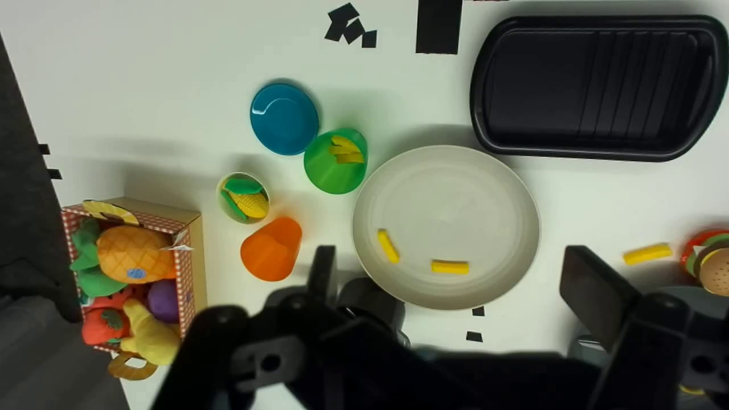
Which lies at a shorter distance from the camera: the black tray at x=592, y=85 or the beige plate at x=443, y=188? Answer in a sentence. Out of the black tray at x=592, y=85 and the beige plate at x=443, y=188, closest to the camera is the black tray.
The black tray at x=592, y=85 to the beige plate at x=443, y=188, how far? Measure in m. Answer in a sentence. The distance separating the black tray at x=592, y=85 and the beige plate at x=443, y=188 is roughly 0.210 m.
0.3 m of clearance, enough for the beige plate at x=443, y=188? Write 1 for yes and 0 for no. 1
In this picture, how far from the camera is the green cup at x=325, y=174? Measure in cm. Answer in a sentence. Looking through the camera, the green cup at x=325, y=174 is about 54.3 cm away.
